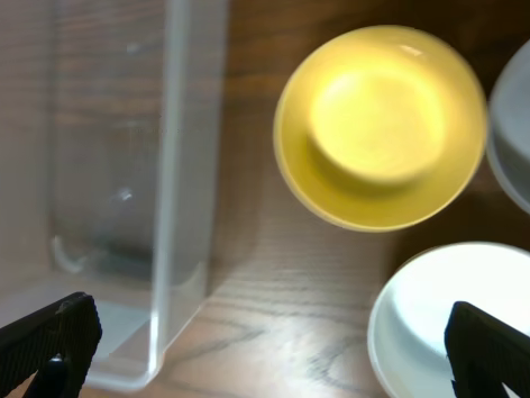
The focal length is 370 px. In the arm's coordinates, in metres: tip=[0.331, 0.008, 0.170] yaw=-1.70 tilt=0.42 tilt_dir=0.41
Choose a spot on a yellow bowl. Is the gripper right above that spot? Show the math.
Yellow bowl: pixel (381, 129)
Where the gripper would land: (323, 223)
Gap right in the image ≈ 0.040 m
Gap up in the image ≈ 0.068 m
Image right, in the arm's axes = (cos(yaw), sin(yaw)) = (cos(-1.70), sin(-1.70)) = (-0.129, -0.992)
Image up, in the arm's axes = (-sin(yaw), cos(yaw)) = (0.992, -0.129)
Move = gap right × image right + gap up × image up = 0.040 × (-0.129, -0.992) + 0.068 × (0.992, -0.129) = (0.062, -0.048) m
Target = tip + move = (0.331, 0.008) + (0.062, -0.048) = (0.393, -0.040) m
Length of the move = √(0.062² + (-0.048)²) = 0.078 m
Lined up (within 0.02 m)? 0.078 ≥ 0.02, so no
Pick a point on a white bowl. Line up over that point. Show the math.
White bowl: pixel (489, 274)
Where the gripper would land: (323, 223)
Gap right in the image ≈ 0.112 m
Gap up in the image ≈ -0.030 m
Image right, in the arm's axes = (cos(yaw), sin(yaw)) = (cos(-1.70), sin(-1.70)) = (-0.129, -0.992)
Image up, in the arm's axes = (-sin(yaw), cos(yaw)) = (0.992, -0.129)
Move = gap right × image right + gap up × image up = 0.112 × (-0.129, -0.992) + (-0.030) × (0.992, -0.129) = (-0.044, -0.107) m
Target = tip + move = (0.331, 0.008) + (-0.044, -0.107) = (0.287, -0.099) m
Length of the move = √((-0.044)² + (-0.107)²) = 0.116 m
Lined up already (within 0.02 m)? 0.116 ≥ 0.02, so no
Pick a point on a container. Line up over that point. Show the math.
Container: pixel (66, 81)
Where the gripper would land: (323, 223)
Gap right in the image ≈ -0.223 m
Gap up in the image ≈ 0.115 m
Image right, in the arm's axes = (cos(yaw), sin(yaw)) = (cos(-1.70), sin(-1.70)) = (-0.129, -0.992)
Image up, in the arm's axes = (-sin(yaw), cos(yaw)) = (0.992, -0.129)
Move = gap right × image right + gap up × image up = -0.223 × (-0.129, -0.992) + 0.115 × (0.992, -0.129) = (0.143, 0.206) m
Target = tip + move = (0.331, 0.008) + (0.143, 0.206) = (0.474, 0.214) m
Length of the move = √(0.143² + 0.206²) = 0.251 m
Lined up already (within 0.02 m)? 0.251 ≥ 0.02, so no
